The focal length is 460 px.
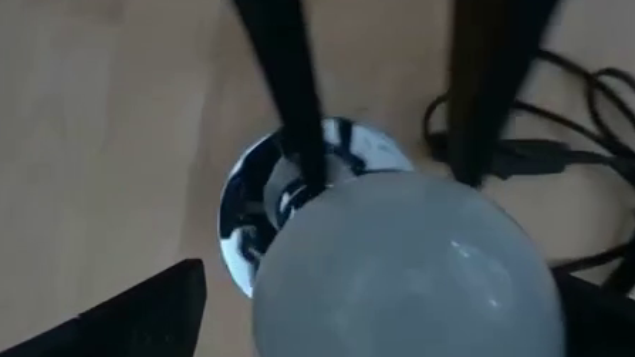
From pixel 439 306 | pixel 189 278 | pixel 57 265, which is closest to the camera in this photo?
pixel 439 306

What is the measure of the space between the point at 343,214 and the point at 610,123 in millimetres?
219

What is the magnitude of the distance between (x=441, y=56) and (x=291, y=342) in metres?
0.19

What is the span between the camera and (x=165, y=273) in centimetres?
9.3

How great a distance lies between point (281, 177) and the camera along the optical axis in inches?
8.22

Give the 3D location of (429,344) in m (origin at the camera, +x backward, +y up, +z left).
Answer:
(-0.073, -0.026, -0.018)

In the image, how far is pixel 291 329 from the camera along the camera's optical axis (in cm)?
7.9

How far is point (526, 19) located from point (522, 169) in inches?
6.18

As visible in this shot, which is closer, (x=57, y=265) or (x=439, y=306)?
(x=439, y=306)

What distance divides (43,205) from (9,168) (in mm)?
23

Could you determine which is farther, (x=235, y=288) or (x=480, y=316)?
(x=235, y=288)

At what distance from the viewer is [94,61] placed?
0.702ft

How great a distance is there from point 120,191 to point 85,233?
0.03 m

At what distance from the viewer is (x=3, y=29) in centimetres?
20.9

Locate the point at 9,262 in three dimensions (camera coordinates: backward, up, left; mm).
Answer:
(-219, -41, 149)

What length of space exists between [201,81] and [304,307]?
16.5 cm

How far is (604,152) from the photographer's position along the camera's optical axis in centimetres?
24.2

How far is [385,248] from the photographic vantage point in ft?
0.25

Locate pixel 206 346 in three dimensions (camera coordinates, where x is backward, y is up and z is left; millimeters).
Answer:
(-232, -86, 57)

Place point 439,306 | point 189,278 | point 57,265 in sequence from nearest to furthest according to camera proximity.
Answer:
point 439,306
point 189,278
point 57,265

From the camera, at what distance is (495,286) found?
0.07 metres

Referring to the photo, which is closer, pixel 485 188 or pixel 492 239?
pixel 492 239

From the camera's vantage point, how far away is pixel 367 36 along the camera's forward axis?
0.22 m
